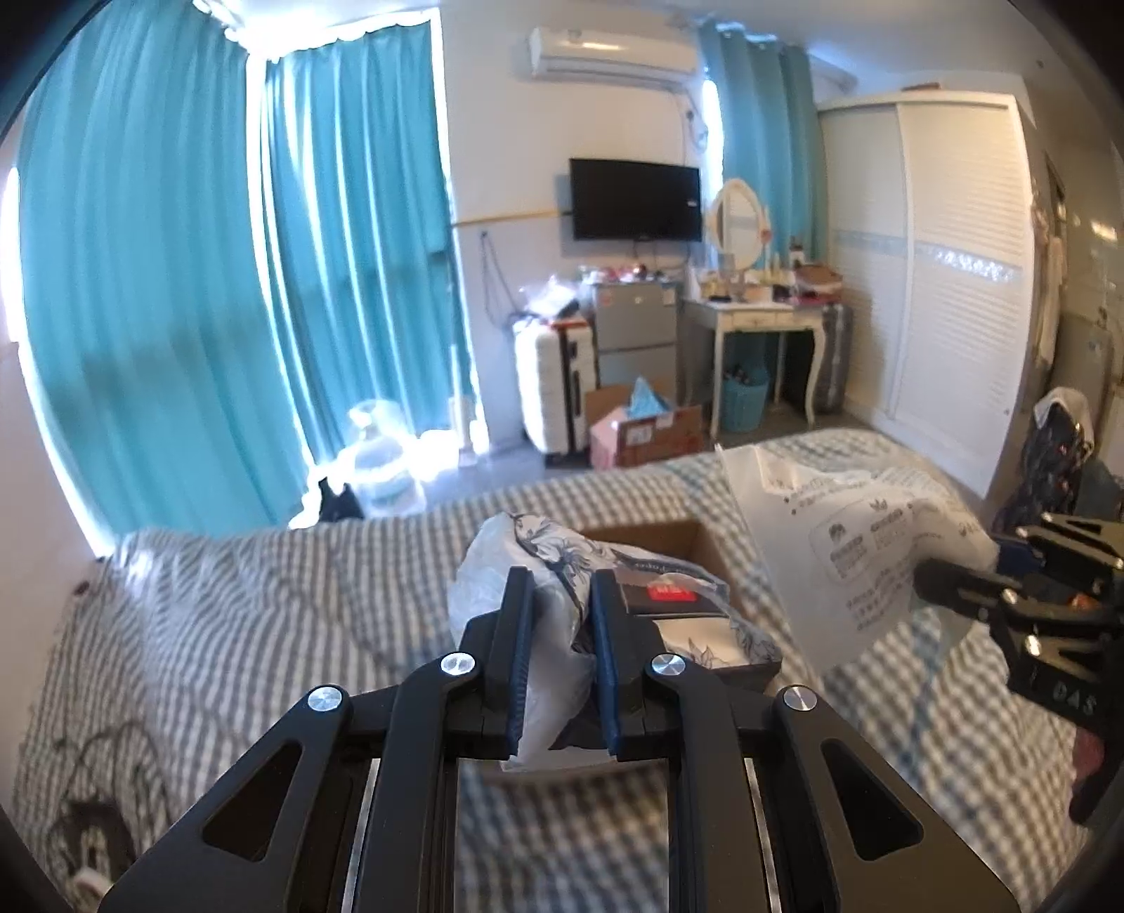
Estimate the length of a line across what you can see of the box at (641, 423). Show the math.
Physical size ~ 47.8 cm
Edge pixels: (590, 429), (702, 418)
Apparent size = sqrt((702 - 590)**2 + (429 - 418)**2) = 113 px
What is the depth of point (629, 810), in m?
0.261
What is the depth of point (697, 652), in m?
0.114
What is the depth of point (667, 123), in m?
1.654
